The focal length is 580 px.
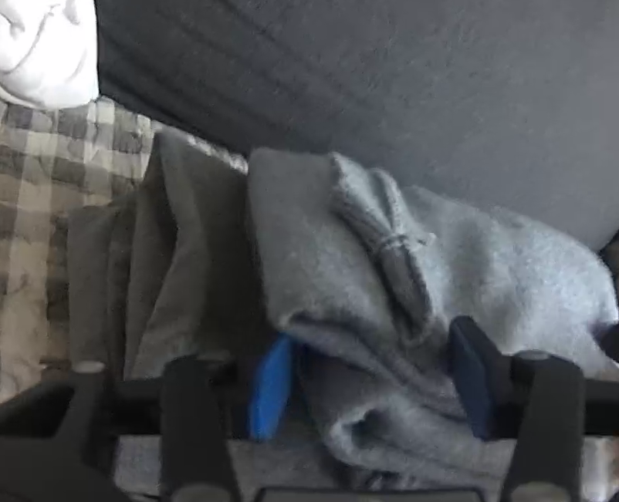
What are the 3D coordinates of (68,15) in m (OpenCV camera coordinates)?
(-0.138, -0.127, 0.282)

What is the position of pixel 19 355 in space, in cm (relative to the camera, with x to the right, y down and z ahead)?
(-11.4, 4.3, 20.3)

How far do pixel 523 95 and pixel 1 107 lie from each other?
0.335 m

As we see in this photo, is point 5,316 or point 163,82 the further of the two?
point 163,82

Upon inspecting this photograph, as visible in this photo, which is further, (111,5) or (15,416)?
(111,5)

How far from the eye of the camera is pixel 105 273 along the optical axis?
0.704 ft

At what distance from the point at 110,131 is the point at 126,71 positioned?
39mm

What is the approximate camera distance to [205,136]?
13.40 inches

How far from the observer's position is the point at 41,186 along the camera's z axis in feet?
0.840

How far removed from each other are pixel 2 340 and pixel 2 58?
0.148 meters

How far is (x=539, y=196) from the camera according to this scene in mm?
420

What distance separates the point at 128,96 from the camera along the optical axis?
320 mm

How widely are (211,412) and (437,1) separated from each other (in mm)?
321

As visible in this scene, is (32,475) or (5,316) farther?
(5,316)

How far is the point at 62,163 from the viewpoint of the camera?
10.68 inches

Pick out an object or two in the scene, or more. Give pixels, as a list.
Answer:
- bunched grey sweater [441, 263]

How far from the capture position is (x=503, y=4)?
1.131 ft

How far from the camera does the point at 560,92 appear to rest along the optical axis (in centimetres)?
38.5
